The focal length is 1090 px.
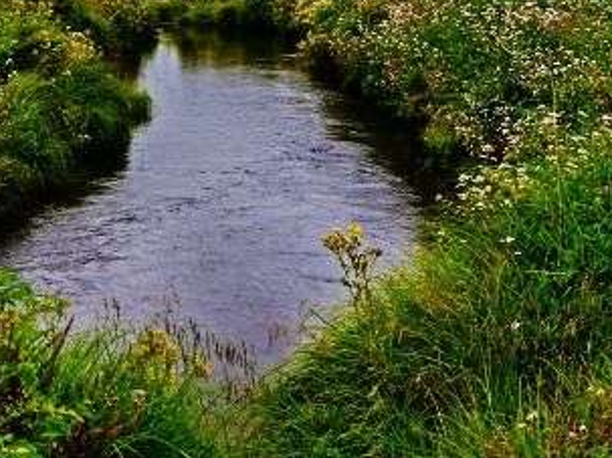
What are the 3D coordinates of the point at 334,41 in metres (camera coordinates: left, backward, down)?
(-0.65, -25.16, -4.35)

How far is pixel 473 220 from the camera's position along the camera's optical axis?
984 centimetres

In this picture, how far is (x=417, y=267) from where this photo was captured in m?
9.87

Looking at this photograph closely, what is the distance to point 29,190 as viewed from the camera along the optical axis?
14569 mm

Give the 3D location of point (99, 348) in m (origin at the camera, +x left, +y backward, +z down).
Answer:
(1.50, -7.88, 0.86)

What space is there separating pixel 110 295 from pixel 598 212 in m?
4.99

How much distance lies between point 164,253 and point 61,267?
49.4 inches

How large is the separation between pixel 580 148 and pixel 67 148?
8.36m

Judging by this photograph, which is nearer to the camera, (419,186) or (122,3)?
(419,186)

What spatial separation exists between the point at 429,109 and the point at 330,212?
4045 millimetres

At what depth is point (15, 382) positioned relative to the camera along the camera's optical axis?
603cm

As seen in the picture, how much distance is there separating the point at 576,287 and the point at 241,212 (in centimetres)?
671

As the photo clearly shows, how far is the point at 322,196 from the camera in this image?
15.1 m

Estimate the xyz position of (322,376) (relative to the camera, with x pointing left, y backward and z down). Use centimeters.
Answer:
(-11, -830, 110)

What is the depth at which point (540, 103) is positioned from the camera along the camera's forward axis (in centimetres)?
1422

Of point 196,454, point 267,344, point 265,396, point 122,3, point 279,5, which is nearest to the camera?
point 196,454

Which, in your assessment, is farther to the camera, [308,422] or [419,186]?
[419,186]

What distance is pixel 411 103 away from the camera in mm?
18908

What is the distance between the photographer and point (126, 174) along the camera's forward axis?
16.3m

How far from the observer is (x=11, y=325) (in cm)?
616

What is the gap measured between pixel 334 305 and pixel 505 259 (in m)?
2.27

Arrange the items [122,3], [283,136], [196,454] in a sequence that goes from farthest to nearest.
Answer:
[122,3], [283,136], [196,454]

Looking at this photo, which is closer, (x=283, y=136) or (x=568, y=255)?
(x=568, y=255)
